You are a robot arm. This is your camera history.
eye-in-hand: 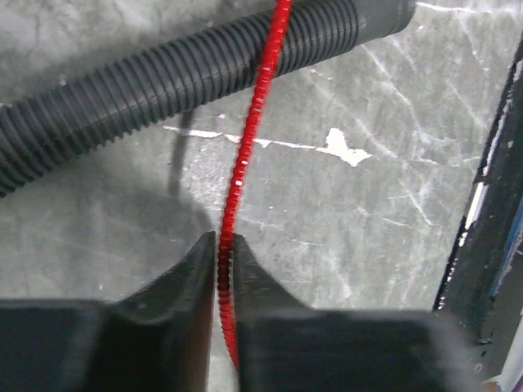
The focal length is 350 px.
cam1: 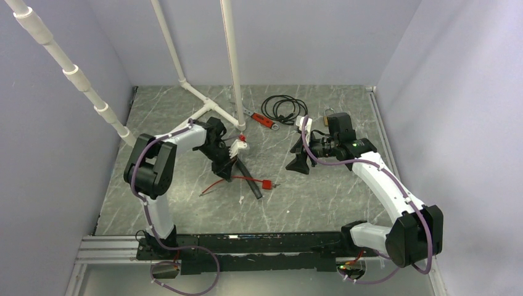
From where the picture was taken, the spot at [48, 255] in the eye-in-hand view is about 13.2 cm away.
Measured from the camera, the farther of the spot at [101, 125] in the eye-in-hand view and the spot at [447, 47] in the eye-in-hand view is the spot at [447, 47] in the eye-in-hand view.
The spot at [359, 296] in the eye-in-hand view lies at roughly 22.9 cm from the camera.
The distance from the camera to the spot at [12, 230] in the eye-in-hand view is 12.4 cm.
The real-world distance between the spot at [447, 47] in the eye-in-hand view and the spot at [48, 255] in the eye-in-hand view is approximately 22.9 cm.
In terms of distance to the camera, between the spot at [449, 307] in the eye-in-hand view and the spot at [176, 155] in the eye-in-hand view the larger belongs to the spot at [449, 307] in the eye-in-hand view.
